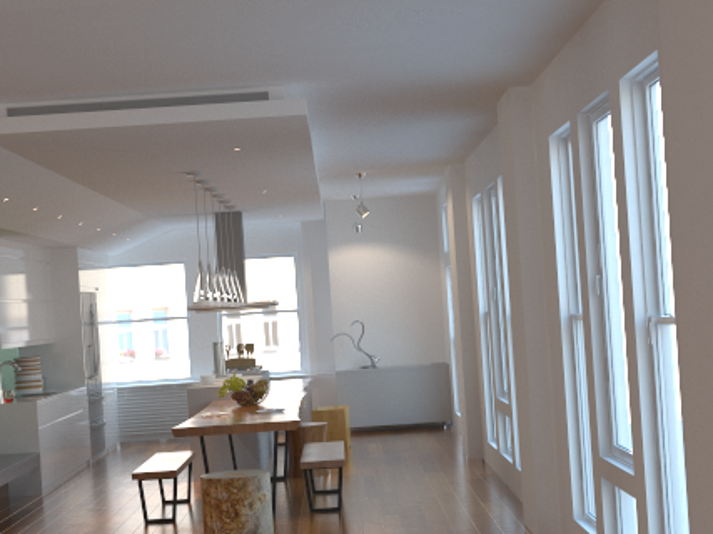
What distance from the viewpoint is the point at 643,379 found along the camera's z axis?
615cm

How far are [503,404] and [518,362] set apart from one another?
2.26 m

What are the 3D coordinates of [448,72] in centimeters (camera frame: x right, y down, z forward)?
(50, -106, 813)

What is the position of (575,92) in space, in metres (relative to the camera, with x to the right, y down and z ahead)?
(1.07, -0.85, 7.29)

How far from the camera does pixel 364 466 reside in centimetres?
1345

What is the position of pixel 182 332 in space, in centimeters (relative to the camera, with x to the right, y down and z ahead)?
(-212, 81, 1806)

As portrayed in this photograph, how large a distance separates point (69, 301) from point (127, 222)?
108 cm

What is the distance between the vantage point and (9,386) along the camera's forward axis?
14852mm

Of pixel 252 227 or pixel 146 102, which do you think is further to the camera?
pixel 252 227

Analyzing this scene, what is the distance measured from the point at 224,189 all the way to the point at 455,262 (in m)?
2.40

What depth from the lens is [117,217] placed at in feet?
47.0

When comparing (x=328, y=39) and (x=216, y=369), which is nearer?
(x=328, y=39)

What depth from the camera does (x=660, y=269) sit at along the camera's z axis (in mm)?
6123

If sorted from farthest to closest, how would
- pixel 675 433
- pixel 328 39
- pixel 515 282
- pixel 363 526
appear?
1. pixel 363 526
2. pixel 515 282
3. pixel 328 39
4. pixel 675 433

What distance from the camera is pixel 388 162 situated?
42.9 ft

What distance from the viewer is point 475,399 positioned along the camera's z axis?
1354 centimetres

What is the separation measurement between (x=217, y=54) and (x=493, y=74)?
187 centimetres

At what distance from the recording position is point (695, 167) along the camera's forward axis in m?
4.47

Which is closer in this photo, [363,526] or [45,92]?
[45,92]

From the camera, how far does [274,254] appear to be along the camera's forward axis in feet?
59.3

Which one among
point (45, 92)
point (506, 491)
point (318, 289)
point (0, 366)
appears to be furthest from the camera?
point (318, 289)

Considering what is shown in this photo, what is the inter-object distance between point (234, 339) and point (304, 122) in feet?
32.3

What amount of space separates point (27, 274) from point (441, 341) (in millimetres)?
5356
